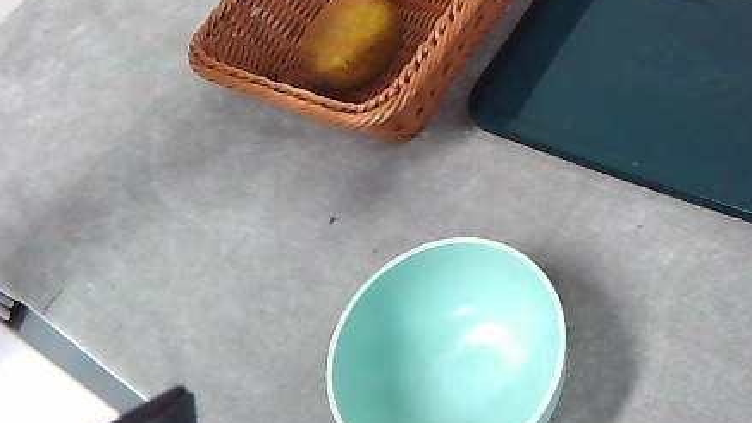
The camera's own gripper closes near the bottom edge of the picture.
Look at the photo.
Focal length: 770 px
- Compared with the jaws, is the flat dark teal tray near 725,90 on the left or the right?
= right
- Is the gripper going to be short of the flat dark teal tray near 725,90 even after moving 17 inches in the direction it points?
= Nope.
